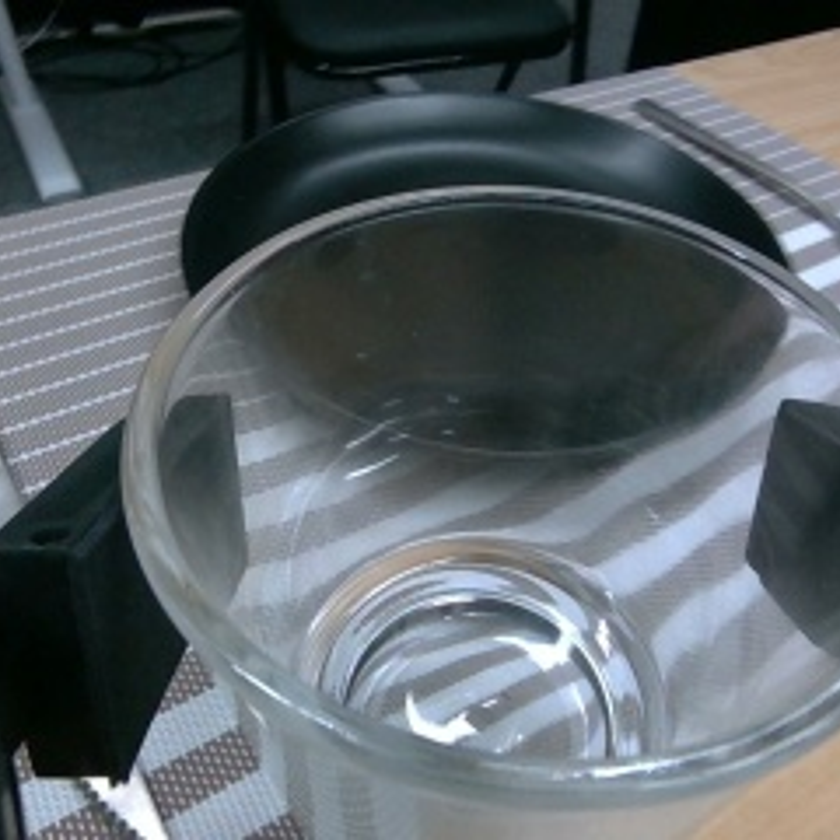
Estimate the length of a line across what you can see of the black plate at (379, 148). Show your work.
Actual size: about 20.1 cm
Opposite edges: (194, 197), (711, 172)
Apparent size = sqrt((711 - 194)^2 + (197 - 172)^2) = 518 px
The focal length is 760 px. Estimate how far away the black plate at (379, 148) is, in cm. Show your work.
Depth = focal length * actual size / apparent size = 760 * 20.1 / 518 = 29.5 cm
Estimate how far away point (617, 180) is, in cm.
31.7
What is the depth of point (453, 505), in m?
0.140
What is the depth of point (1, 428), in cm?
23.0
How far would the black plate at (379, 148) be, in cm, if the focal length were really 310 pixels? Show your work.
Depth = focal length * actual size / apparent size = 310 * 20.1 / 518 = 12.0 cm
